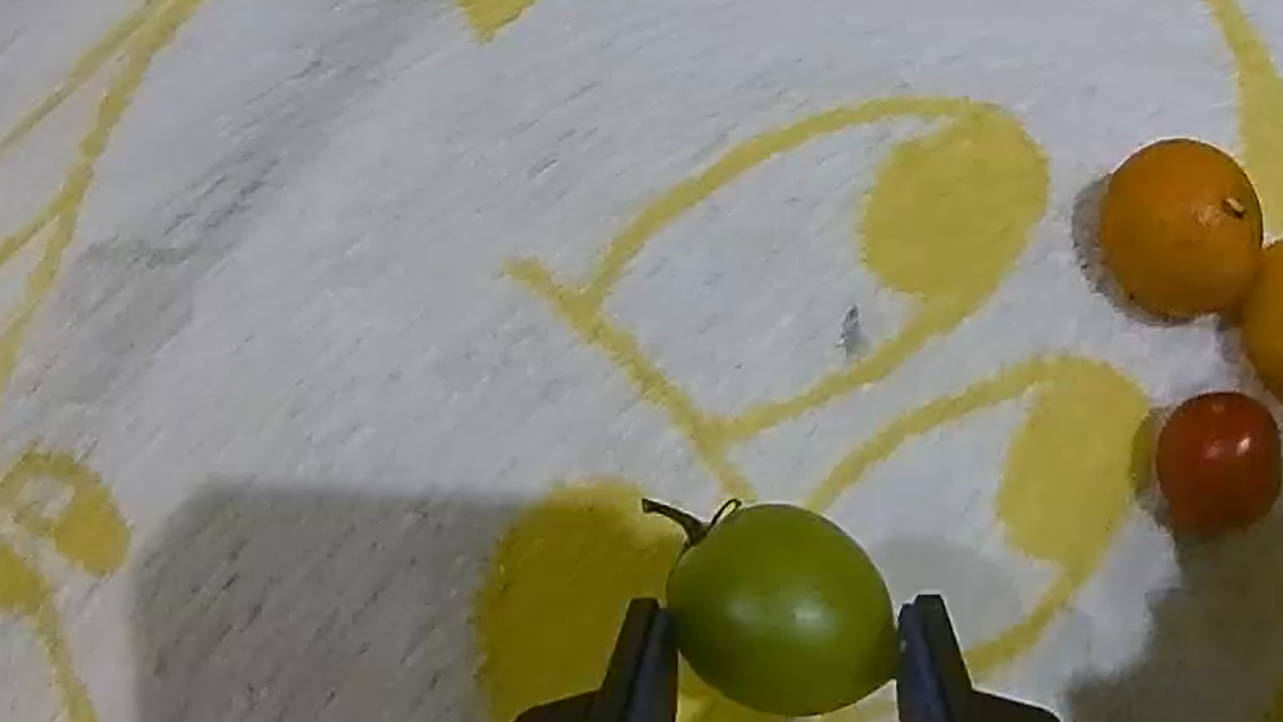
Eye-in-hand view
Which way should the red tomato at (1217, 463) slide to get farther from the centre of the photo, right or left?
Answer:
Right.
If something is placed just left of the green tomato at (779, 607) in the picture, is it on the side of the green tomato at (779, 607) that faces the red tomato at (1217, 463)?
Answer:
No.
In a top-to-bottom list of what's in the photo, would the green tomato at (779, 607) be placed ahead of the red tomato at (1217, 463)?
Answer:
No.
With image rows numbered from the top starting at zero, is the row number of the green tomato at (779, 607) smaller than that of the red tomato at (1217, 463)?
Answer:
No.
